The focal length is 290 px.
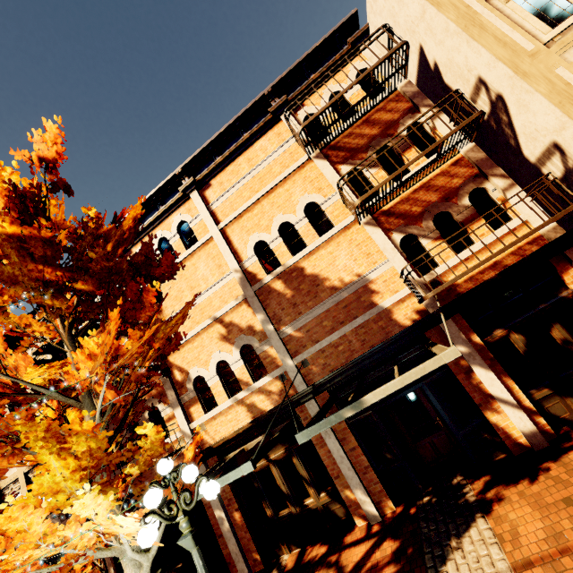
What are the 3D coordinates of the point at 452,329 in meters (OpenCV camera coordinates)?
(3.95, 1.03, 6.82)

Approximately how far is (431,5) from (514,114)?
12.1 ft

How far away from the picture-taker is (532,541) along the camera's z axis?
425 cm

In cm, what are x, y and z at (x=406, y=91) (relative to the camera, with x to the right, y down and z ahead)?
(334, -540, 794)

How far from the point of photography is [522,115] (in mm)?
7324

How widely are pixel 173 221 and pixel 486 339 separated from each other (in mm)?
10197

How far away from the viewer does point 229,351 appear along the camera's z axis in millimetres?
8906

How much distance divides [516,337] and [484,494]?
3.39 metres

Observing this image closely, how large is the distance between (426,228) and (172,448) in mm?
10028

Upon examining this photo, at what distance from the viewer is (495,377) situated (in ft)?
21.0

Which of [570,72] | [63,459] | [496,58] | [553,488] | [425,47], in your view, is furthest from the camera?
[425,47]

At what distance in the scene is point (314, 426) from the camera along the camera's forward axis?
4.88 m

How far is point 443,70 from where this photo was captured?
347 inches

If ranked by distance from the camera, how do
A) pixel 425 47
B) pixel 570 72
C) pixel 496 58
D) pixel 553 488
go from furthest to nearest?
pixel 425 47, pixel 496 58, pixel 570 72, pixel 553 488

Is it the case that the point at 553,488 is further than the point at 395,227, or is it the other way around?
the point at 395,227

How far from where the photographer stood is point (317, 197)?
8.58 meters

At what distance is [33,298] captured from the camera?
17.1 ft

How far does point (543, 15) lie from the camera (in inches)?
251

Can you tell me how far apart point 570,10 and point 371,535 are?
12386mm

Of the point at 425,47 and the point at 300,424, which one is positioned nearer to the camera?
the point at 300,424

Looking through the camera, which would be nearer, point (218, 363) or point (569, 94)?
point (569, 94)

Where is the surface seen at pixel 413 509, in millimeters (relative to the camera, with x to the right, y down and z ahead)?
(2872, 5065, 6496)

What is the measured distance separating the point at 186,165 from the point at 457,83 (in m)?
8.98
